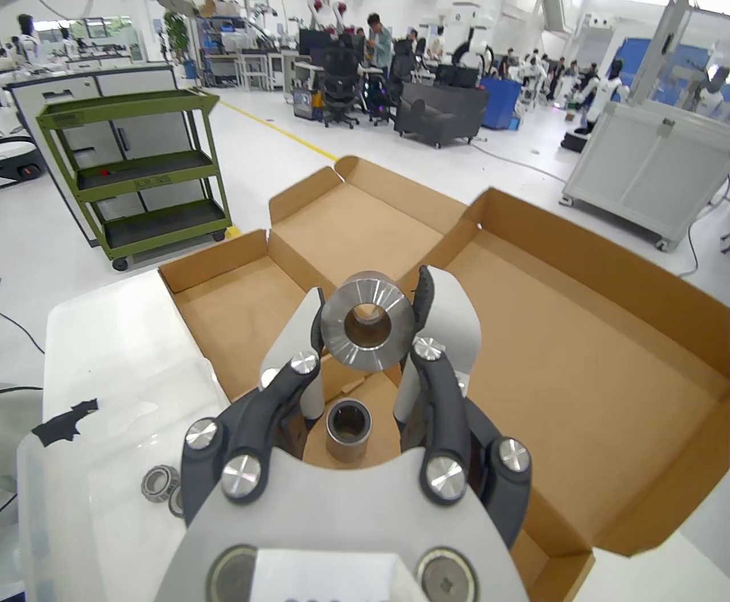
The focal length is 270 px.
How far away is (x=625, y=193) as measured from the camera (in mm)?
1667

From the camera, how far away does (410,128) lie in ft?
9.56

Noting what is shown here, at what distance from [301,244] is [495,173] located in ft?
8.51

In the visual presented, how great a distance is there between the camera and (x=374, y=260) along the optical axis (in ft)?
1.51

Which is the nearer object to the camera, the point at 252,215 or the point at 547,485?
the point at 547,485

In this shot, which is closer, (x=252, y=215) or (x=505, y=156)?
(x=252, y=215)

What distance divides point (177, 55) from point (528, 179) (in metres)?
5.39

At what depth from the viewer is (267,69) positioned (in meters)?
4.26

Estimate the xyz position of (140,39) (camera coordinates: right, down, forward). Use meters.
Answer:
(-3.403, -3.903, 3.847)

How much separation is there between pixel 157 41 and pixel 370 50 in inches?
143.82

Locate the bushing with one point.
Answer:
(367, 326)

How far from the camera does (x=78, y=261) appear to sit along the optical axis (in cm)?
141.4

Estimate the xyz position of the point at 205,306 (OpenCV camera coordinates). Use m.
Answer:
(-0.274, 0.033, 0.485)

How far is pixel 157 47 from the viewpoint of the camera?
13.391ft

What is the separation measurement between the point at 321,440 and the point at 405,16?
700.0 centimetres

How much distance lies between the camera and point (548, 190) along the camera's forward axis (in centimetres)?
226.4

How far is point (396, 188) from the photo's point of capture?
52.5cm

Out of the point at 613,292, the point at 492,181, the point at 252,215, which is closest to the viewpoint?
the point at 613,292
